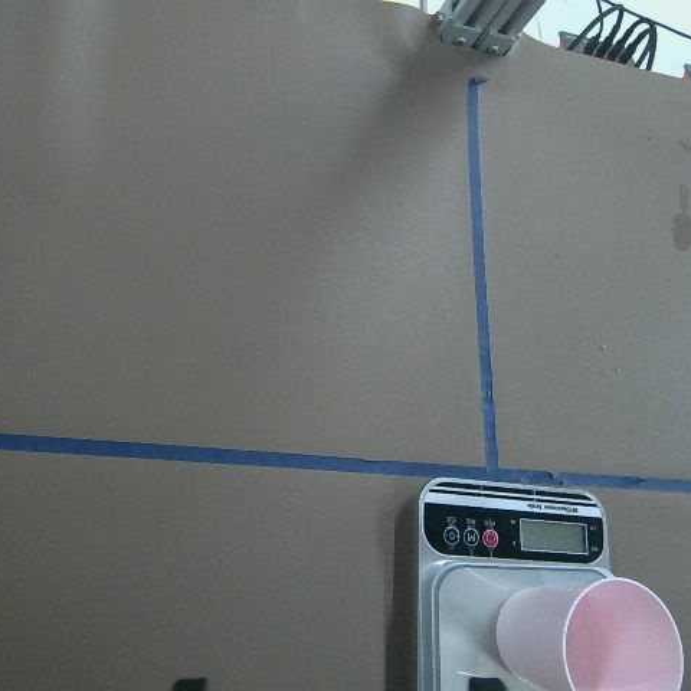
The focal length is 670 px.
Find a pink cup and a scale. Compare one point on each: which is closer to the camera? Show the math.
Pink cup: pixel (605, 634), depth ~ 41.2 cm
Scale: pixel (494, 539), depth ~ 46.4 cm
Compare the depths: 41.2 < 46.4
Answer: pink cup
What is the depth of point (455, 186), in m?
0.56
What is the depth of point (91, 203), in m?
0.47
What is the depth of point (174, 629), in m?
0.41
